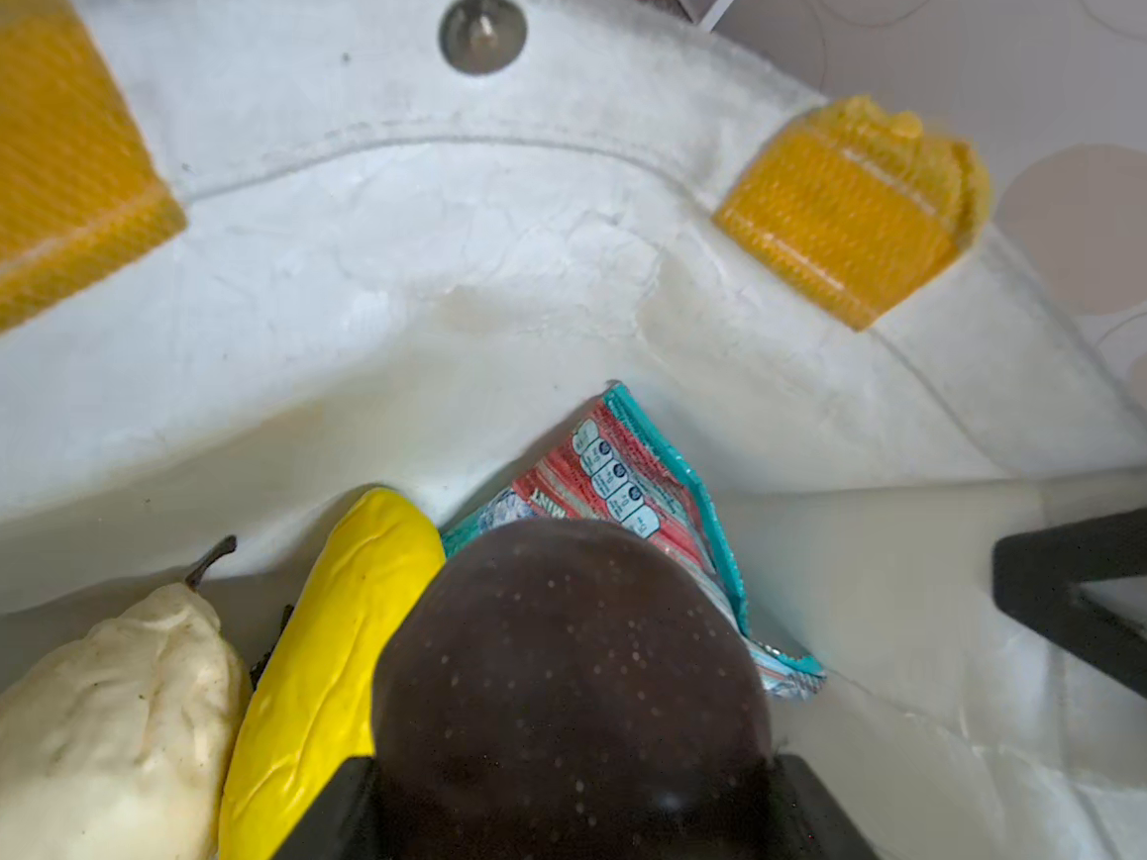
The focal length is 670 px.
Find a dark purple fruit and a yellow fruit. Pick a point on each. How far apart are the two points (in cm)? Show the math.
Dark purple fruit: at (568, 693), depth ≈ 8.0 cm
Yellow fruit: at (382, 556), depth ≈ 20.7 cm
Difference across the image ≈ 5.8 cm
Depth difference = 20.7 − 8.0 = 12.7 cm
Straight-line distance = √(difference across the image² + depth difference²) = √(5.8² + 12.7²) = 14.0 cm
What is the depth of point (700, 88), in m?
0.109
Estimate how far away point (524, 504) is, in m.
0.228
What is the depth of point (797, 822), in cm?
7.9
